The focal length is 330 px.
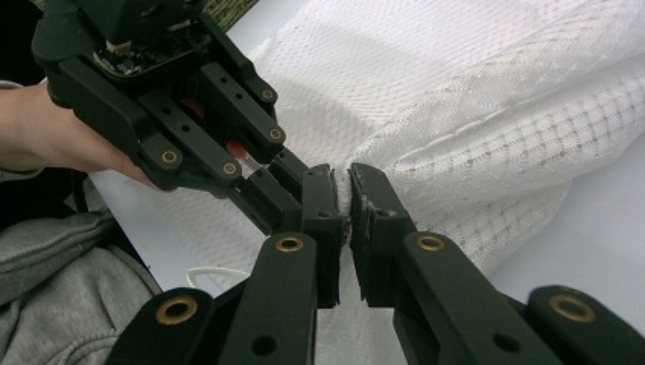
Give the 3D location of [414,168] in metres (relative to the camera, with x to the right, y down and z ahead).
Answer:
(0.036, -0.006, 0.129)

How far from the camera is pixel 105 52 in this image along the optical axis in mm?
134

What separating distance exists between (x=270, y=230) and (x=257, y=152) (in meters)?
0.043

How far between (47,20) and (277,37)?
220 millimetres

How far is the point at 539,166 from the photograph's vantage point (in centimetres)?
12.8

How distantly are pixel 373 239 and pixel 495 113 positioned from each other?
0.088 meters

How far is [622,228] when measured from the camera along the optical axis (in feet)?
0.511

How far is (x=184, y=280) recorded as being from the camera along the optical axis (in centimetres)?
23.2

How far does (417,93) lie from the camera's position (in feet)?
0.772

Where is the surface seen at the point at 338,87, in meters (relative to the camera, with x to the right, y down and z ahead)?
(0.013, -0.076, 0.266)

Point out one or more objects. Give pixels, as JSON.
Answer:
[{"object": "mesh bag", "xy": [472, 98]}]

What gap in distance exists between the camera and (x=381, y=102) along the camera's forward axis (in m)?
0.243

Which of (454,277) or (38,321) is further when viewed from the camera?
(38,321)

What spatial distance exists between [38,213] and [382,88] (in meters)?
0.366

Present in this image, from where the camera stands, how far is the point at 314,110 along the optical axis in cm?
26.4

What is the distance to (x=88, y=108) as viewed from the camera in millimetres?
133

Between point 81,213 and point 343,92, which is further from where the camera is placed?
point 81,213

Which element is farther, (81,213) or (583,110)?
(81,213)
